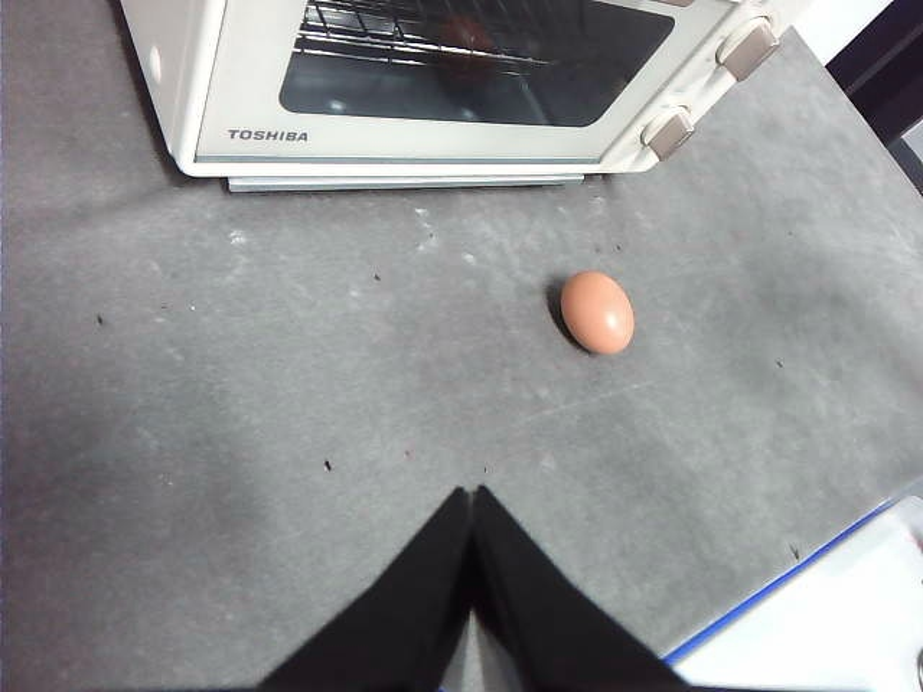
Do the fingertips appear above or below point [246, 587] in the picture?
The fingertips appear above point [246, 587] in the picture.
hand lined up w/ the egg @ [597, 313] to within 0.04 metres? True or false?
false
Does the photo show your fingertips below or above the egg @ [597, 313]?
In the photo, the fingertips are below the egg @ [597, 313].
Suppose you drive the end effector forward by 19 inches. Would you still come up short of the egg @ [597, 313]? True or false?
false
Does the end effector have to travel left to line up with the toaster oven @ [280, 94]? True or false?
true
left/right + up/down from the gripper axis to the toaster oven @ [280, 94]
You'd move 0.092 metres left and 0.074 metres up.
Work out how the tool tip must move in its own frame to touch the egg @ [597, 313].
It's 0.081 metres right, 0.059 metres down and 0.305 metres forward in the gripper's frame.
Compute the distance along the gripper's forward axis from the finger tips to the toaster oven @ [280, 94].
It's 0.230 metres.
